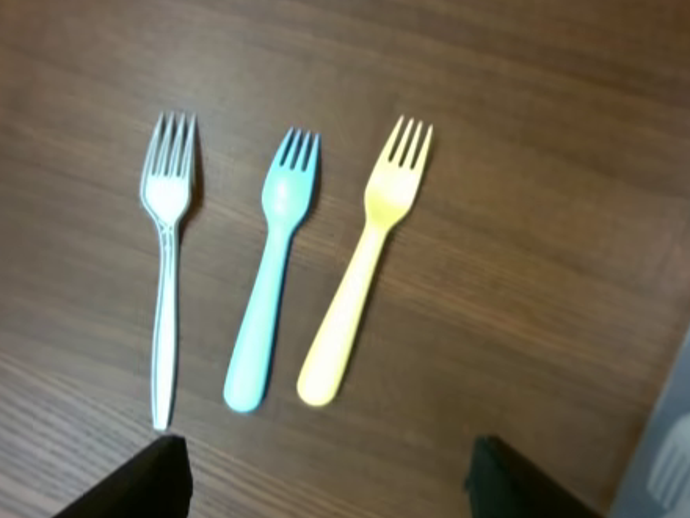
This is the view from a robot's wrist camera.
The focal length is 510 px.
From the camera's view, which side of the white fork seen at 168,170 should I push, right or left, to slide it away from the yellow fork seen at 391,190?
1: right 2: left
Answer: 1: right
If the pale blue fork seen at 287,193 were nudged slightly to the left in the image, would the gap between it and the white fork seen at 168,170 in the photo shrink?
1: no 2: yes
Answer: 2: yes
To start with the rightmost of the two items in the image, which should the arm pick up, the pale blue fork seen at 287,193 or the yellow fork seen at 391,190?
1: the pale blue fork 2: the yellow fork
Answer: 2: the yellow fork
